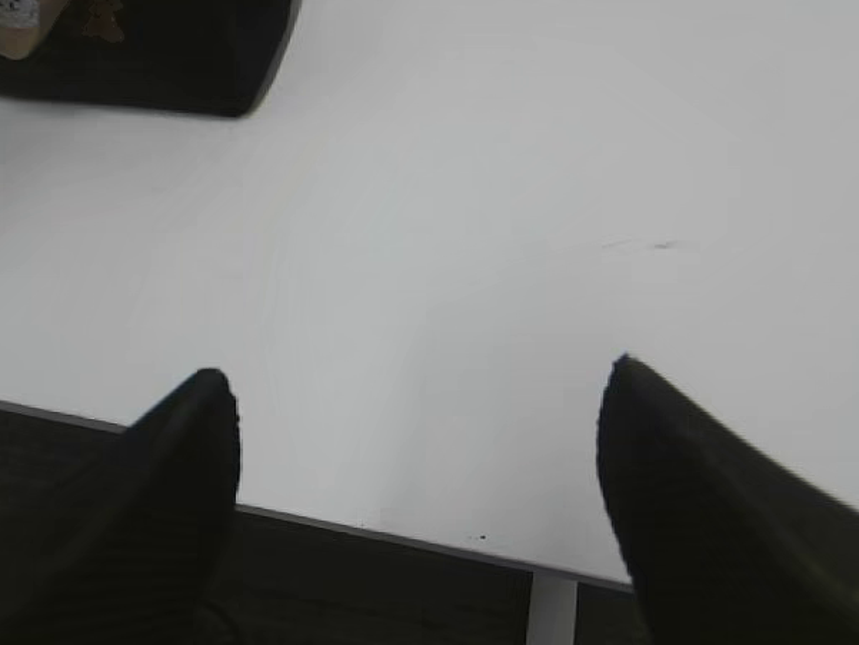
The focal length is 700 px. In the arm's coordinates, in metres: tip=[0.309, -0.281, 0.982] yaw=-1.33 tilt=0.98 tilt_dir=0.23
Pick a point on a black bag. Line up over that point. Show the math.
Black bag: pixel (156, 37)
Spot straight below the gripper: (411, 595)
Gap right in the image ≈ -0.148 m
Gap up in the image ≈ 0.299 m
Image right, in the arm's axes = (cos(yaw), sin(yaw)) = (cos(-1.33), sin(-1.33)) = (0.238, -0.971)
Image up, in the arm's axes = (-sin(yaw), cos(yaw)) = (0.971, 0.238)
Move = gap right · image right + gap up · image up = -0.148 · (0.238, -0.971) + 0.299 · (0.971, 0.238) = (0.255, 0.215) m
New position = tip + move = (0.309, -0.281) + (0.255, 0.215) = (0.564, -0.066) m
Distance to move = √(0.255² + 0.215²) = 0.334 m
Lined up to begin with (within 0.02 m)? 0.334 ≥ 0.02, so no
